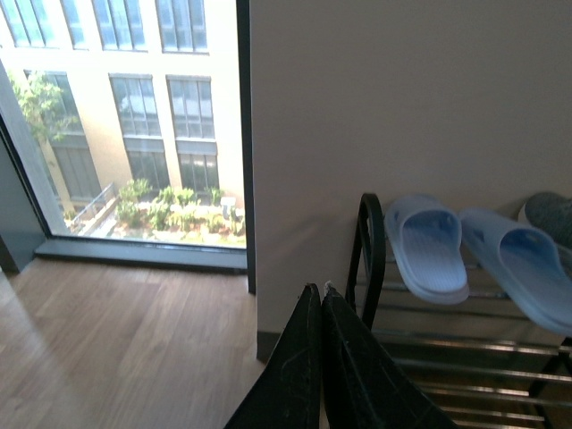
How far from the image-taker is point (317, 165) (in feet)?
1.823

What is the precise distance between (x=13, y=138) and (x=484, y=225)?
1.183 metres

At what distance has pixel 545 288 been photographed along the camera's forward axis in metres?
0.409

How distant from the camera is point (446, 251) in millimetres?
462

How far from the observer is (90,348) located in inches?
33.41

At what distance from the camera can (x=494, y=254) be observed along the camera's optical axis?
44.8 cm

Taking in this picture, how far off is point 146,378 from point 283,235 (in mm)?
470

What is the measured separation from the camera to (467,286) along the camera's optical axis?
415mm

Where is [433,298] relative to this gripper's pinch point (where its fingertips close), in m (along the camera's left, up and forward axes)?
(-0.159, -0.067, 0.299)

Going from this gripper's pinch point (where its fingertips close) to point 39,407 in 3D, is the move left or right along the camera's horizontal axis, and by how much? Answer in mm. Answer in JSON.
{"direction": "left", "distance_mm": 513}

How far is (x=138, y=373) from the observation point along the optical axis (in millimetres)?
793

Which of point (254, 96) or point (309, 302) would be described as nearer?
point (309, 302)

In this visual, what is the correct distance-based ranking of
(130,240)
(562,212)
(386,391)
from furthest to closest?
(130,240) > (562,212) > (386,391)

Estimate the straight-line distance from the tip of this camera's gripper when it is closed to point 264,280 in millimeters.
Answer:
604

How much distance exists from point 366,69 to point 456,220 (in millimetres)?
235

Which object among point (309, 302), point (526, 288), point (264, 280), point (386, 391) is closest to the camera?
point (386, 391)

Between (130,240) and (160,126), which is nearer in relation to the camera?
(160,126)

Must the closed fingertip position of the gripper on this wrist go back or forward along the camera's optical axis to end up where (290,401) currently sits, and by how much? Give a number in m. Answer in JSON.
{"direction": "back", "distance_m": 0.043}

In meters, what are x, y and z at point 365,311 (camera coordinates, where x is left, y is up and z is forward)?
(-0.104, -0.121, 0.468)

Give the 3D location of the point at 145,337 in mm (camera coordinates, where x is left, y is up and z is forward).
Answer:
(347, -292, 879)

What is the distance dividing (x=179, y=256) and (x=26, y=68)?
64.1 cm

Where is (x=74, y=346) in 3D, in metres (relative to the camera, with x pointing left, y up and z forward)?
(0.507, -0.305, 0.851)

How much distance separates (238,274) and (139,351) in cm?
34.9

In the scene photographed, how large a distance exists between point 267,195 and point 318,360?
52.7 cm

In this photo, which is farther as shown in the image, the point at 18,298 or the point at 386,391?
the point at 18,298

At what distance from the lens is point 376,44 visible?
0.453 m

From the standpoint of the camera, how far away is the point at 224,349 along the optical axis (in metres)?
0.851
